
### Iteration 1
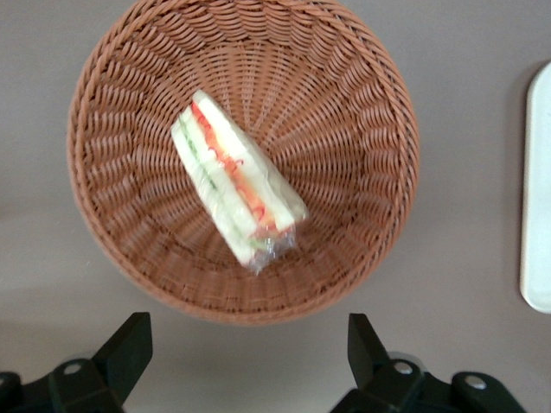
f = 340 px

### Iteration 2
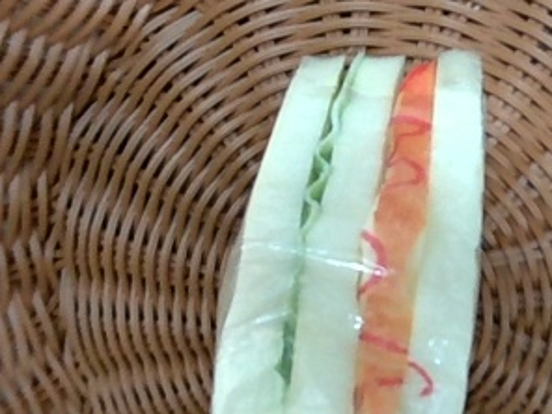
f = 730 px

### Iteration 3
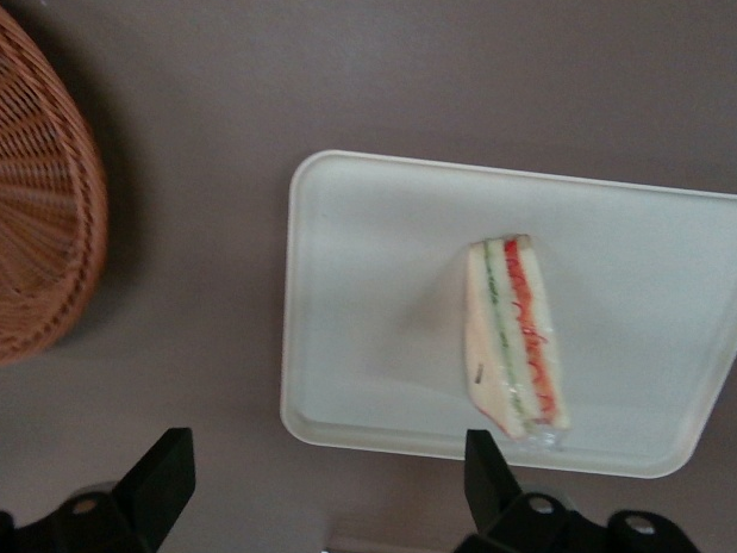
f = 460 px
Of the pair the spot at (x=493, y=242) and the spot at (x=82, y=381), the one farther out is the spot at (x=82, y=381).
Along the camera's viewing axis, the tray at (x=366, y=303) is 38.9 cm out.
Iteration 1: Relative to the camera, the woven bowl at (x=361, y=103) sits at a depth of 29.0 cm.
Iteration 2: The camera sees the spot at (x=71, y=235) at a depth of 24.8 cm.
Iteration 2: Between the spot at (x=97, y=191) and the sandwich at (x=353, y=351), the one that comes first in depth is the sandwich at (x=353, y=351).
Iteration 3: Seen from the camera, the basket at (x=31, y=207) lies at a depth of 35.8 cm.
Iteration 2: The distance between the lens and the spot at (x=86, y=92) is 23.8 cm.
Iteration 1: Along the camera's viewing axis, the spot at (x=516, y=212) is 34.4 cm out.
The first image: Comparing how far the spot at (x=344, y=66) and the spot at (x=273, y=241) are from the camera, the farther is the spot at (x=344, y=66).
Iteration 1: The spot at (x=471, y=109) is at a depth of 31.5 cm.
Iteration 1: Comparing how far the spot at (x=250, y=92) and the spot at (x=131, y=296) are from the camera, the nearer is the spot at (x=250, y=92).
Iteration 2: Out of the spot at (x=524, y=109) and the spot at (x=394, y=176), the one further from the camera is the spot at (x=524, y=109).
